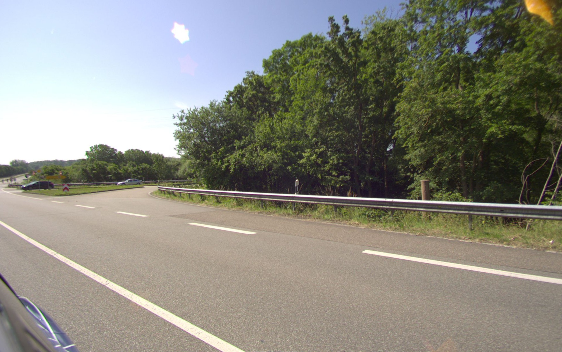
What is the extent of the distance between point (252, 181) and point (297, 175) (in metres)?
4.19

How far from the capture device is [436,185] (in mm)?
17781

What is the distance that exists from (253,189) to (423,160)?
15.0 meters

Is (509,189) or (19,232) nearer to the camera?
(19,232)

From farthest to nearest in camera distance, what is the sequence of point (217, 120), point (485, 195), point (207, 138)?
1. point (207, 138)
2. point (217, 120)
3. point (485, 195)

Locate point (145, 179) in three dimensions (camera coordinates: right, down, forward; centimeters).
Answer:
(-3395, 107, 7571)

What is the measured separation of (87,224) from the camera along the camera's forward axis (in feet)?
31.8

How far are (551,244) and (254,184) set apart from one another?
22107 mm

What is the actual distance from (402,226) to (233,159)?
18.0 m

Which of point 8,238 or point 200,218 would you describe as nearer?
point 8,238

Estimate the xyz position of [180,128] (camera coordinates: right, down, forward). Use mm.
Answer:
(-9197, -4295, 27949)

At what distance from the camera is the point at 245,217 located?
10823 millimetres

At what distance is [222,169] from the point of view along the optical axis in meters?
25.7

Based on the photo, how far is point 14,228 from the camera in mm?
9175

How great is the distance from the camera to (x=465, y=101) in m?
15.3

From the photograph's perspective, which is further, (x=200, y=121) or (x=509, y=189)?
(x=200, y=121)

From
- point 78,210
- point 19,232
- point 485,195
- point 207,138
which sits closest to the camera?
point 19,232

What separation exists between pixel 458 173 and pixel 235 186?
1769cm

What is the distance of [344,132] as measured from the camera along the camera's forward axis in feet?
79.9

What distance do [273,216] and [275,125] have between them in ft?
58.5

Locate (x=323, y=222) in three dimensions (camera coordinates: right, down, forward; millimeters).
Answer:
(1509, 1473, 9369)

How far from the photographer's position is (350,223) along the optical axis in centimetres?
889

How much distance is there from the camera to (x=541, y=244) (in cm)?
581
